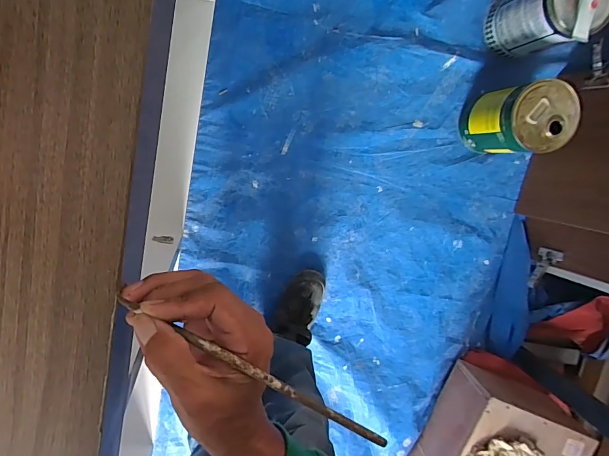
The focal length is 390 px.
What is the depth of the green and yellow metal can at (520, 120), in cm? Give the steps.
Opposite edges: (460, 136), (581, 107)
Actual size parallel to the image plane ≈ 30.6 cm
Size in pixels = √((581 − 460)² + (136 − 107)²) = 124 px
Depth = focal length × actual size / size in pixels = 390 × 30.6 / 124 = 96.2 cm
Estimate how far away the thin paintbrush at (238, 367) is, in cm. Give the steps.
Opposite edges: (116, 296), (385, 446)
Actual size parallel to the image plane ≈ 19.7 cm
Size in pixels = √((385 − 116)² + (446 − 296)²) = 308 px
Depth = focal length × actual size / size in pixels = 390 × 19.7 / 308 = 24.9 cm
